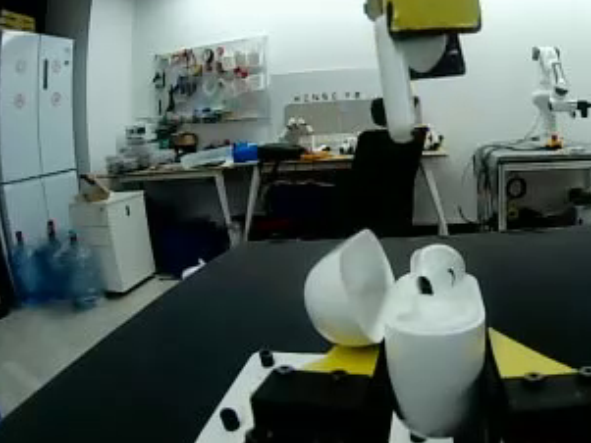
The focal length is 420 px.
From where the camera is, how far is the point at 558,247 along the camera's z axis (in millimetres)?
496

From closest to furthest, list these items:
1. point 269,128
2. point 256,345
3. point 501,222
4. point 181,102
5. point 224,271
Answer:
point 256,345
point 224,271
point 501,222
point 269,128
point 181,102

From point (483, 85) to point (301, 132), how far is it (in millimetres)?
1399

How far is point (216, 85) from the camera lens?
330.8 cm

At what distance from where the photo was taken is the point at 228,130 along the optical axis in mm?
3346

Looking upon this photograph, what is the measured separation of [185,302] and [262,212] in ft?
8.30

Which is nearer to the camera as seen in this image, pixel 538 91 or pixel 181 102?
pixel 538 91

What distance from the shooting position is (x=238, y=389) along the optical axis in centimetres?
29.7

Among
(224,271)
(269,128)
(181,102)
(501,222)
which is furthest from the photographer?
(181,102)

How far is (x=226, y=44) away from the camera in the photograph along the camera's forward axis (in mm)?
3229

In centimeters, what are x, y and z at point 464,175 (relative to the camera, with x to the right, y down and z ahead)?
(121.5, -33.2, 280.7)

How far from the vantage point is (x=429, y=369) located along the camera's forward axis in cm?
9.0

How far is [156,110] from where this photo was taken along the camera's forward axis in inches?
141.63

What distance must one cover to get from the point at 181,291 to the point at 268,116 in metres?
2.83

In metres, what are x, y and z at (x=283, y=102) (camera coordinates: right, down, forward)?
(-0.120, -0.906, 3.156)

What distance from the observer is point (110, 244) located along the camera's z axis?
2.52 m

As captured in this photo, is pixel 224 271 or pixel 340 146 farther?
pixel 340 146

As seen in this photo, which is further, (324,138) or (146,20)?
(146,20)

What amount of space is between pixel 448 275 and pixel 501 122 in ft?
9.81

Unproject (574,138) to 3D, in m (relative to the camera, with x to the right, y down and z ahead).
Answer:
(1.992, -0.597, 2.461)

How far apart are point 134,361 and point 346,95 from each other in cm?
288.3

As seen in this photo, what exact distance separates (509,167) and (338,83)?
1536 mm

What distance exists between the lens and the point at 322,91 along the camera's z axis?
304.1 cm
